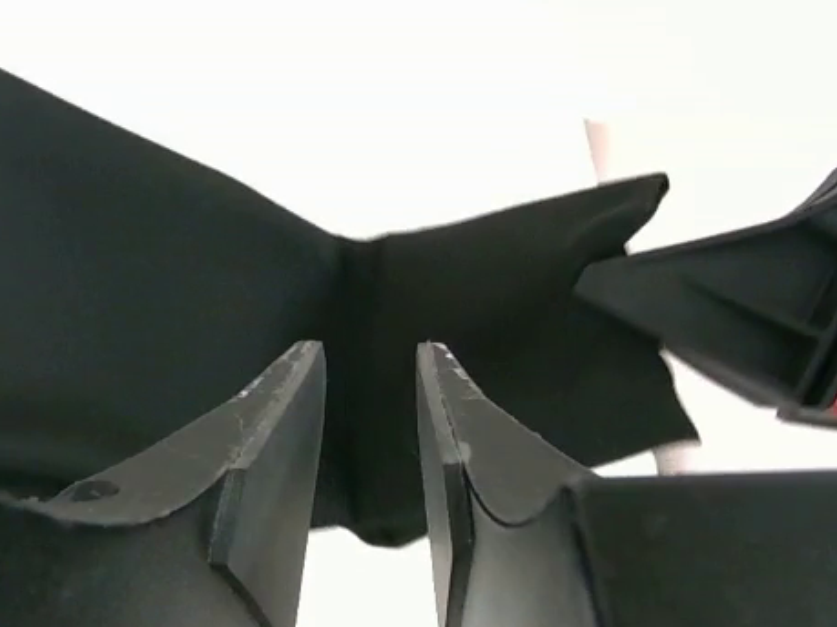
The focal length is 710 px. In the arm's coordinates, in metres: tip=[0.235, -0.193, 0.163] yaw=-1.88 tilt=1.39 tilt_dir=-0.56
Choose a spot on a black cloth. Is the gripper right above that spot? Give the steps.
Black cloth: pixel (48, 288)
Where the gripper would land: (16, 433)
Gap right in the image ≈ -0.002 m
Gap up in the image ≈ 0.049 m
Image right, in the arm's axes = (cos(yaw), sin(yaw)) = (cos(-1.88), sin(-1.88)) = (-0.304, -0.953)
Image up, in the arm's axes = (-sin(yaw), cos(yaw)) = (0.953, -0.304)
Move = gap right · image right + gap up · image up = -0.002 · (-0.304, -0.953) + 0.049 · (0.953, -0.304) = (0.047, -0.013) m
Target = tip + move = (0.235, -0.193) + (0.047, -0.013) = (0.282, -0.206) m
Distance to move = √(0.047² + (-0.013)²) = 0.049 m
Lined up (within 0.02 m)? 0.049 ≥ 0.02, so no
